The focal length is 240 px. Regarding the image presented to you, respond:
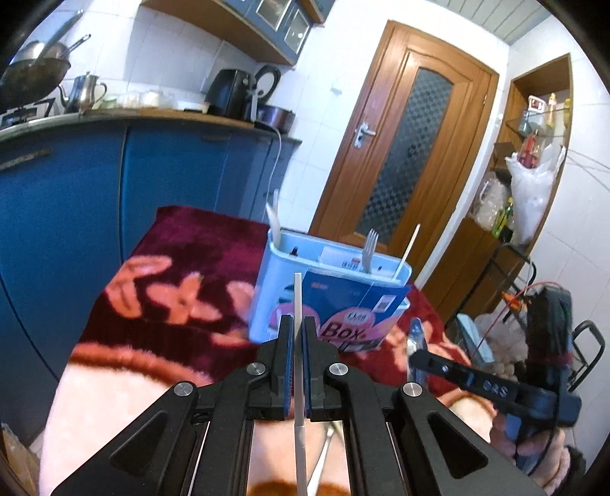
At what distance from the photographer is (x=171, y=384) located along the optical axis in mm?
170

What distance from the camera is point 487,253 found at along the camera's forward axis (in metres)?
0.848

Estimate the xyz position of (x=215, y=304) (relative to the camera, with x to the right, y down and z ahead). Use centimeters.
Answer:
(-10.8, 5.5, 28.6)

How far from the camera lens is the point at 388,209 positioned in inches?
57.23

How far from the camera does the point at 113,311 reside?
0.208m

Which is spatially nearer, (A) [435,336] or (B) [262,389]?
(B) [262,389]

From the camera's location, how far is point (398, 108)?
3.786 ft

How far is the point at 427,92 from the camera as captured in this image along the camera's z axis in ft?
3.440

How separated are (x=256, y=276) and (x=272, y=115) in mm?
1215

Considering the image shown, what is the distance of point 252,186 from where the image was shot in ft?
3.866

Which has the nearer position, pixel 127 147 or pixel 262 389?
pixel 262 389

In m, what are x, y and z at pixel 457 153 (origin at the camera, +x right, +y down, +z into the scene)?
(1.020, -0.698, 1.153)

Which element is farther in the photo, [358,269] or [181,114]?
[181,114]

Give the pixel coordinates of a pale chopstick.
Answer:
(297, 301)

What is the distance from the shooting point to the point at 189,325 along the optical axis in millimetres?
257

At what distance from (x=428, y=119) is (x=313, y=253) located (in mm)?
1465

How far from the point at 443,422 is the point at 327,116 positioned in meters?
1.626

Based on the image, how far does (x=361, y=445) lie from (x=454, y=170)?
1655 millimetres
